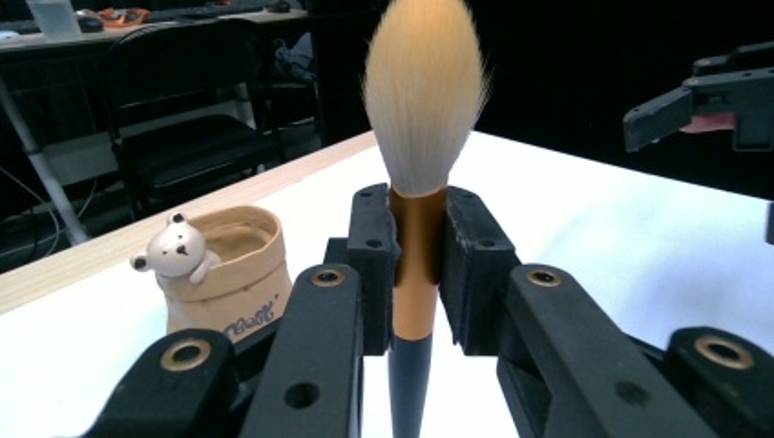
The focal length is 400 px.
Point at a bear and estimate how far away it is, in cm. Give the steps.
Pixel: (177, 256)
Edges: (156, 238), (200, 282)
Apparent size = √((200 - 156)² + (282 - 238)²) = 62 px
Real size ≈ 3.1 cm
Depth = focal length × real size / apparent size = 400 × 3.1 / 62 = 20.0 cm
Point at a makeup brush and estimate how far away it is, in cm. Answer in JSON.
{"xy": [426, 83], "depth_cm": 7.5}
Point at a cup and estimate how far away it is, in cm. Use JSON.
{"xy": [62, 22], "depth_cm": 93.3}
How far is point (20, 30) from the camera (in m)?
1.044
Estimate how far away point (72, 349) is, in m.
0.264
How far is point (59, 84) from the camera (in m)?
1.399
